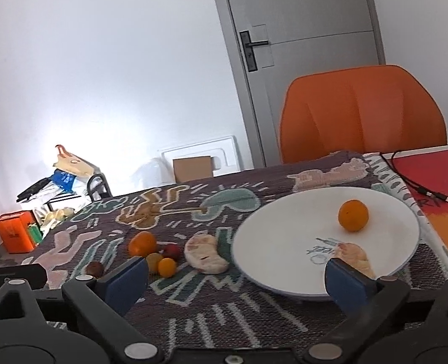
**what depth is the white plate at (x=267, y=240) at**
Around 368 mm.

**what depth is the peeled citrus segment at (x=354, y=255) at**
Around 291 mm.

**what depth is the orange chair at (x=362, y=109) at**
Around 813 mm.

